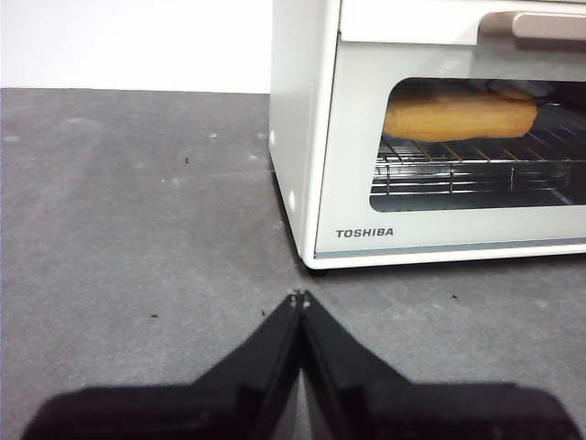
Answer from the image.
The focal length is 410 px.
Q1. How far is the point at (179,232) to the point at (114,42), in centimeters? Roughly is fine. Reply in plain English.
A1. Close to 44 cm.

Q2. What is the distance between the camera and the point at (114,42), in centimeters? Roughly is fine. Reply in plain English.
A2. I'd say 64 cm.

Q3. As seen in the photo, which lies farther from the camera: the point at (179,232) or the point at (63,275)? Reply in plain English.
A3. The point at (179,232), it's more distant.

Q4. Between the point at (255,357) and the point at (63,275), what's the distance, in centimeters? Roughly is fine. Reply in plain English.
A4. That's roughly 27 cm.

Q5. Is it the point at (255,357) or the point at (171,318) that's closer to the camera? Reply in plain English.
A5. It's the point at (255,357).

